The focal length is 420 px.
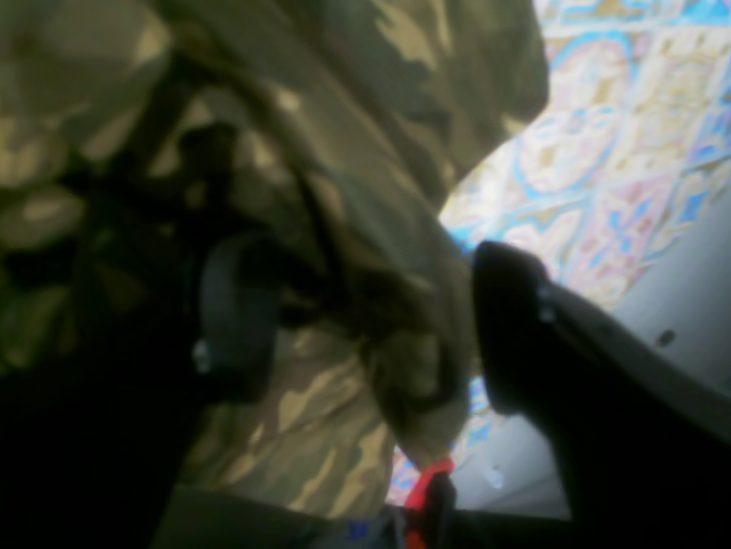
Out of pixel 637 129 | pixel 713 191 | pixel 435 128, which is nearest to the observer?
pixel 435 128

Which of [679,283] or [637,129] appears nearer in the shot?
[637,129]

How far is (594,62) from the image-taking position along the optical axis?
0.202 m

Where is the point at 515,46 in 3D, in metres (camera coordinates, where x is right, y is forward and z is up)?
(0.062, 0.173, 0.095)

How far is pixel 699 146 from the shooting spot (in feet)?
0.975

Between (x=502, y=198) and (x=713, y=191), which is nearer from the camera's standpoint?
(x=502, y=198)

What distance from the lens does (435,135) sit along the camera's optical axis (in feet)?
0.571

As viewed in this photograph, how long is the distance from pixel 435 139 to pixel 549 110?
0.236ft

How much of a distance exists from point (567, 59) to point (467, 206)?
7.9 cm

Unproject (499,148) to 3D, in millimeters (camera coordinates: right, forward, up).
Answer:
(64, 201, 60)

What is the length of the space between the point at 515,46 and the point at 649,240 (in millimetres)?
248

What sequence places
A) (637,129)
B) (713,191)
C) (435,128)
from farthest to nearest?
(713,191), (637,129), (435,128)

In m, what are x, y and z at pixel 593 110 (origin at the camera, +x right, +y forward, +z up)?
(0.121, 0.221, 0.087)

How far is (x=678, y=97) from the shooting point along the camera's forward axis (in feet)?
0.830

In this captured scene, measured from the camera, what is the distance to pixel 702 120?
0.281m

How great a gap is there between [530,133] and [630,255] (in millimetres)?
198

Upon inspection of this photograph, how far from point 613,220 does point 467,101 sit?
18.3 cm

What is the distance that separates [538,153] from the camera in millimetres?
218

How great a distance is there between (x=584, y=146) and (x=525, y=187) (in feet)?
0.144

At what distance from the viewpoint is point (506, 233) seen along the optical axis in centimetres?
24.1

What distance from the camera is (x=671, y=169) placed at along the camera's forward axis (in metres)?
0.299

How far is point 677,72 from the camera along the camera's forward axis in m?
0.238

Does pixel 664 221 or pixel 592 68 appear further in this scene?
pixel 664 221
